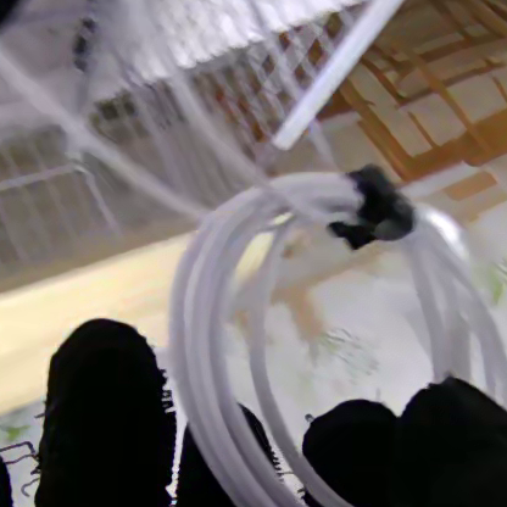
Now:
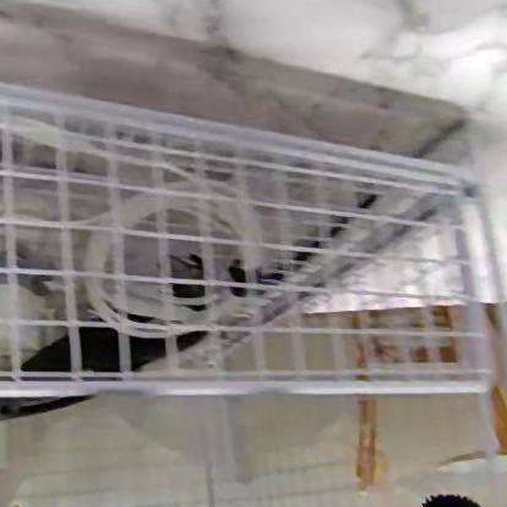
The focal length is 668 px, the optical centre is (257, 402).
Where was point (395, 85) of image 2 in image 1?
out of view
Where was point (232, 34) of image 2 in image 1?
out of view
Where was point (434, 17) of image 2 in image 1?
out of view
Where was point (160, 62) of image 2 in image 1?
out of view
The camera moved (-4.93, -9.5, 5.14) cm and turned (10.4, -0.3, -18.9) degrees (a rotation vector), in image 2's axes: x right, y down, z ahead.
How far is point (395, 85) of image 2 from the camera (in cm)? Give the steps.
Match in image 1: out of view, so can't triangulate
Estimated depth ~ 22.4 cm
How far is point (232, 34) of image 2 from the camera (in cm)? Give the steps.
Match in image 1: out of view, so can't triangulate
Estimated depth ~ 19.3 cm
